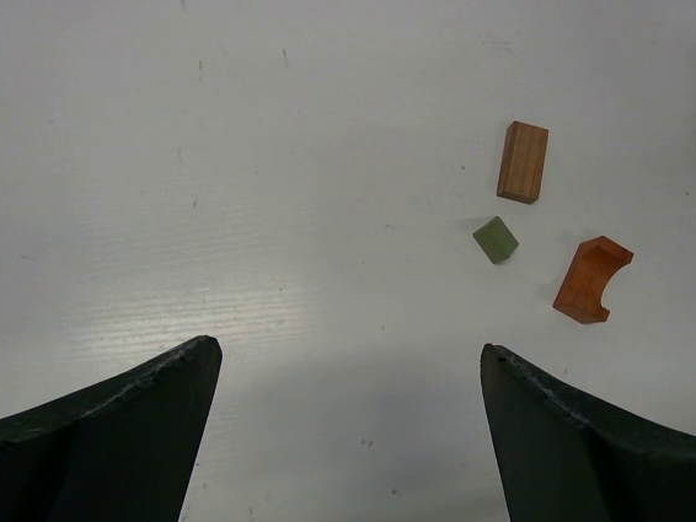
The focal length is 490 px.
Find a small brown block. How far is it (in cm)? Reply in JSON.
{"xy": [523, 149], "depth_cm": 37.7}
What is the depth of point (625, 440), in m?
0.074
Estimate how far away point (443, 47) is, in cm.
39.0
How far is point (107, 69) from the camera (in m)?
0.346
